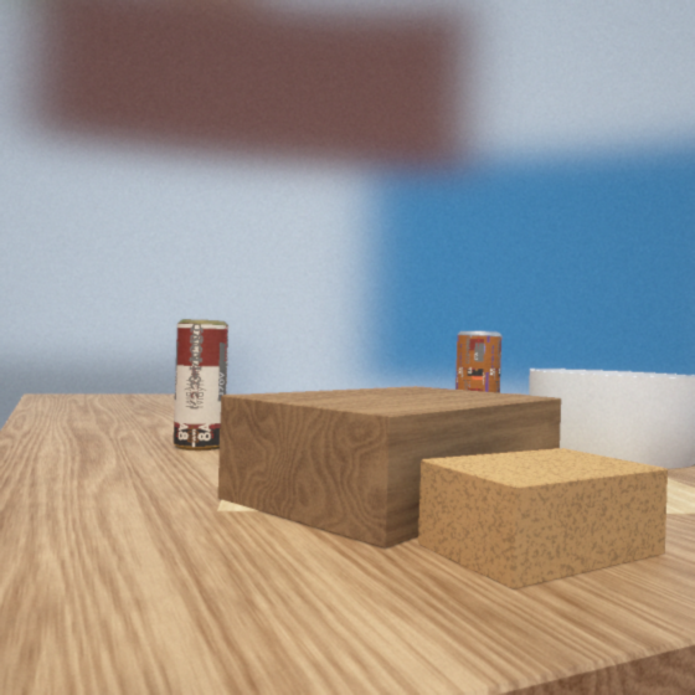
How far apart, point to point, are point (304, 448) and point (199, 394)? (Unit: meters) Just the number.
0.276
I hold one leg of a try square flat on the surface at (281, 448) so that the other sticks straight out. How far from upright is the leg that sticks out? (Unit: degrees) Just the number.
90
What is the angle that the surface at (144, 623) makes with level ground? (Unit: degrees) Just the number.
0
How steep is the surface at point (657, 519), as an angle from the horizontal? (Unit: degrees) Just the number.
90
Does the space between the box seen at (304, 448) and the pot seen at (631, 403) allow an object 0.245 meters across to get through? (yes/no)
no
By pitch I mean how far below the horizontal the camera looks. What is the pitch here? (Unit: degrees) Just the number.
0
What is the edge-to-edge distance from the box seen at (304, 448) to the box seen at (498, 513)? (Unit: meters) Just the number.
0.008
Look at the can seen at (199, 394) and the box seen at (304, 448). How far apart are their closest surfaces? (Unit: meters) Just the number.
0.164
